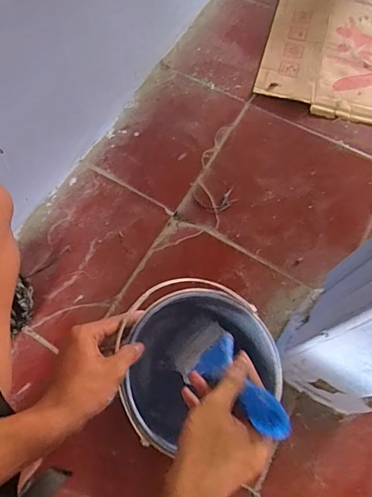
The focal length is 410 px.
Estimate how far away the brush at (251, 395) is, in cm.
43.0
